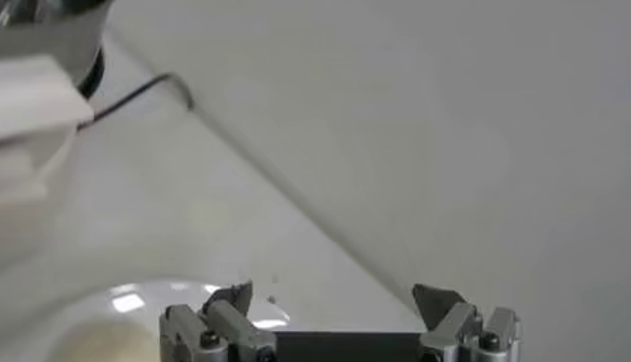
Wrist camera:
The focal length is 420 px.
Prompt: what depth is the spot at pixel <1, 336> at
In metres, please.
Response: about 0.285 m

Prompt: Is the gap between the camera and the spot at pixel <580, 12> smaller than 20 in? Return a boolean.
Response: true

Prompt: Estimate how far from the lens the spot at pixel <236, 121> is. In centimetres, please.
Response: about 57.3 cm

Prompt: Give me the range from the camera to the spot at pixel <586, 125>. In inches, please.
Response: about 15.1 in

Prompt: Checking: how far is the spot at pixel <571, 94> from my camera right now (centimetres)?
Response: about 38.3 cm

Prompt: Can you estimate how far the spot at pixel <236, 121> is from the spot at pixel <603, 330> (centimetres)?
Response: about 49.2 cm

